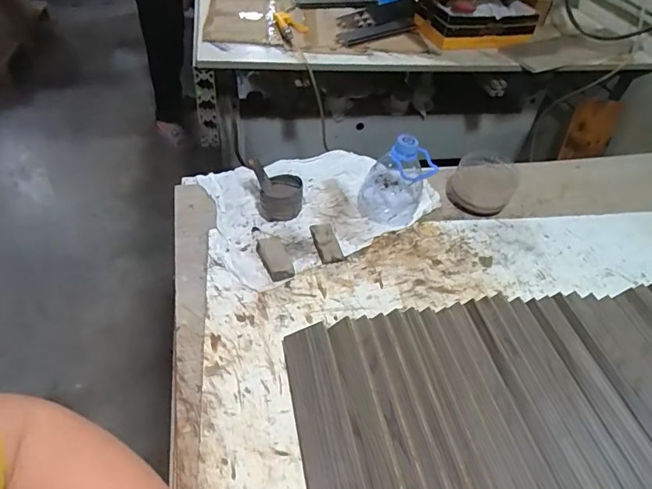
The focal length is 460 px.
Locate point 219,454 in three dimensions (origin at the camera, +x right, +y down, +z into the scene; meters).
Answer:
(-0.106, 0.209, 0.460)

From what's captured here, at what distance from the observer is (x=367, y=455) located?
0.44 m

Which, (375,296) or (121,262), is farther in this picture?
(121,262)

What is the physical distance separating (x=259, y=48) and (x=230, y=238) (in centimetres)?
81.0

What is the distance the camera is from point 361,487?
424mm

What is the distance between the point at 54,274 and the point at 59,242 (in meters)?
0.19

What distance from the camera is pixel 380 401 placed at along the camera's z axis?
1.558ft

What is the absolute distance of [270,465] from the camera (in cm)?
45.8

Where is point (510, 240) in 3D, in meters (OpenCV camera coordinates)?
(0.296, -0.007, 0.740)

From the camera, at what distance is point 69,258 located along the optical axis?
6.416 feet

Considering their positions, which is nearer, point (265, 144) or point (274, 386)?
point (274, 386)

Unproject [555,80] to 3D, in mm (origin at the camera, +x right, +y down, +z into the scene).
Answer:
(883, -633, 1778)

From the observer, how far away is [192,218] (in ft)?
2.36

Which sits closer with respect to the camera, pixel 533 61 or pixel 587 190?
pixel 587 190

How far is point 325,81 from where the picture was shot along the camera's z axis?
164.8 cm

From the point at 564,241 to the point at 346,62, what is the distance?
0.81 m

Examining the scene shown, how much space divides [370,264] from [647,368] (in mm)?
355

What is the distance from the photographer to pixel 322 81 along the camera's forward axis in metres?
1.64

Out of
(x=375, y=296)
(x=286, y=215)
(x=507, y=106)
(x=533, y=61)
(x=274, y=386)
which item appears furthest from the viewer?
(x=507, y=106)

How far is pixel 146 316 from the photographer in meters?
1.72

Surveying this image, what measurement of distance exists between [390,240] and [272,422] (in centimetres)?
33.2

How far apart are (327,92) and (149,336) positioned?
1.11 meters

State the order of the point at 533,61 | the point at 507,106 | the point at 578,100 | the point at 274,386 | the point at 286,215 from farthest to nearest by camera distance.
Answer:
the point at 507,106 > the point at 578,100 > the point at 533,61 > the point at 286,215 > the point at 274,386
